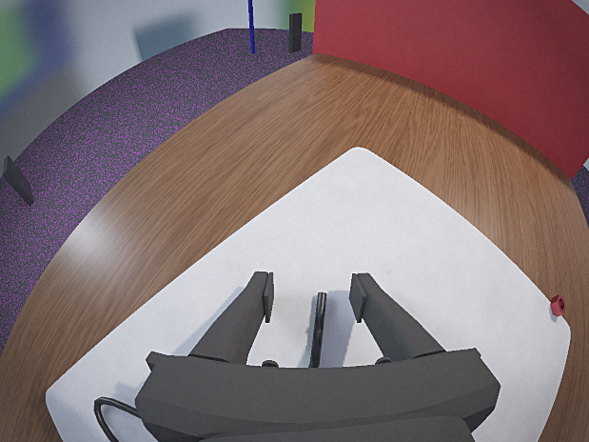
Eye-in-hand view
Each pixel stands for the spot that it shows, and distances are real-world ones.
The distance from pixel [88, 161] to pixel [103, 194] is 0.585 meters.
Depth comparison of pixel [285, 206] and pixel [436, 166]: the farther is pixel [436, 166].
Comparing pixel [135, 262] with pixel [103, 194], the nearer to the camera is pixel [135, 262].
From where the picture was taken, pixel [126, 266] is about 0.150 meters away.
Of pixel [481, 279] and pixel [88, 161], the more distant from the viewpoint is pixel [88, 161].
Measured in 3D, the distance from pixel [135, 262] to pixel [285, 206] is 0.129 meters.
